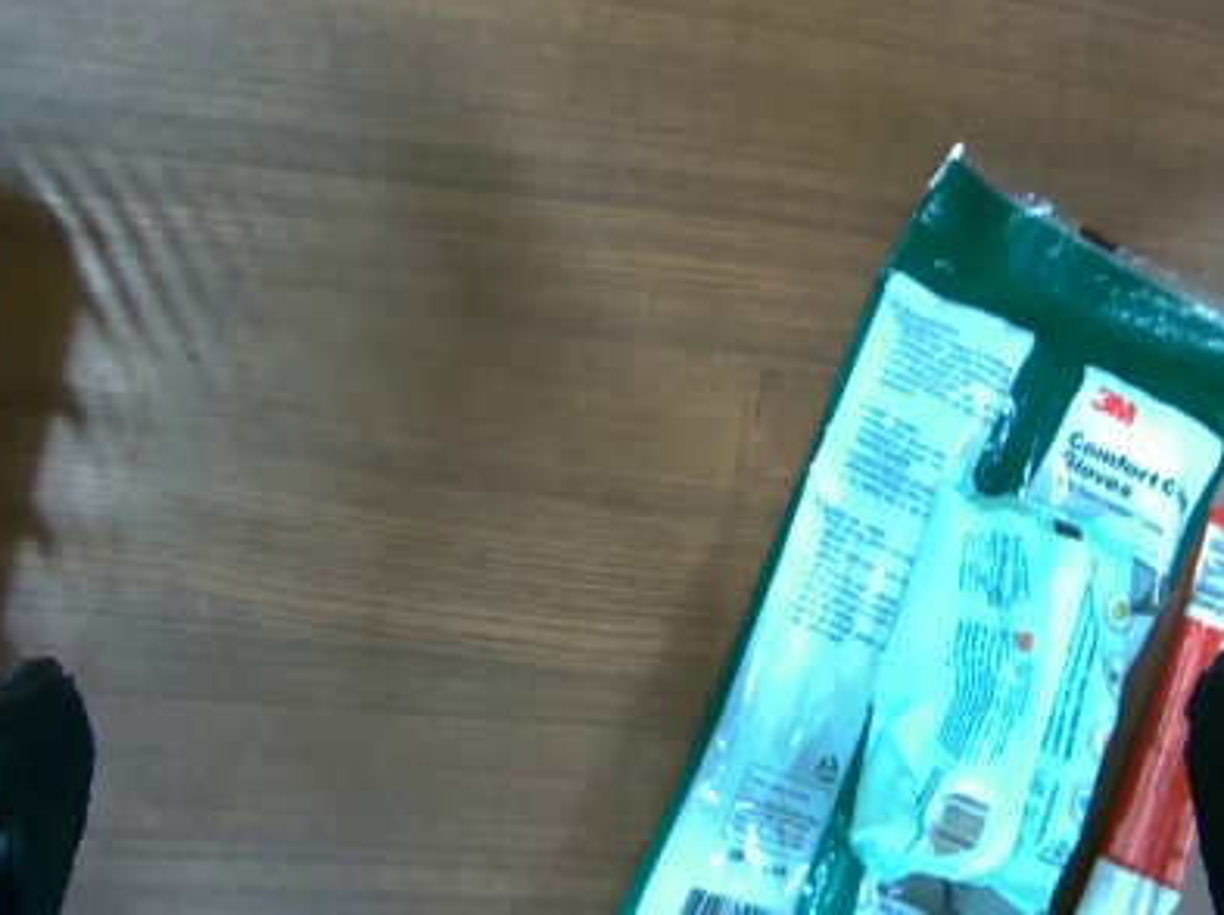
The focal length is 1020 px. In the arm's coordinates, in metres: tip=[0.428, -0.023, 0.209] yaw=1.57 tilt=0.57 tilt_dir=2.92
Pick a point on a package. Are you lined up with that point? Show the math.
Package: pixel (1016, 322)
Where the gripper would land: (555, 537)
Error right in the picture ≈ 0.146 m
Error up in the picture ≈ 0.069 m
Picture right, in the arm's axes = (cos(yaw), sin(yaw)) = (cos(1.57), sin(1.57)) = (0.001, 1.000)
Picture up, in the arm's axes = (-sin(yaw), cos(yaw)) = (-1.000, 0.001)
Move = error right × picture right + error up × picture up = 0.146 × (0.001, 1.000) + 0.069 × (-1.000, 0.001) = (-0.069, 0.146) m
New position = tip + move = (0.428, -0.023) + (-0.069, 0.146) = (0.359, 0.123) m
Distance to move = √((-0.069)² + 0.146²) = 0.161 m
Lined up (within 0.02 m)? 0.161 ≥ 0.02, so no
